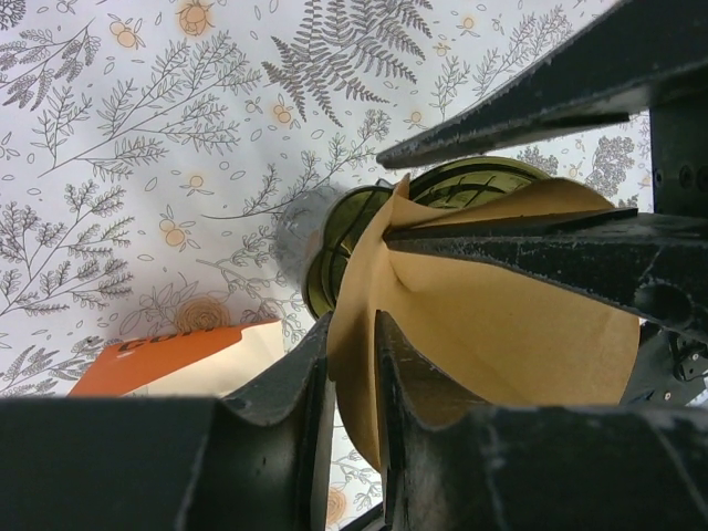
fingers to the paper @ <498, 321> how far 6.2 centimeters.
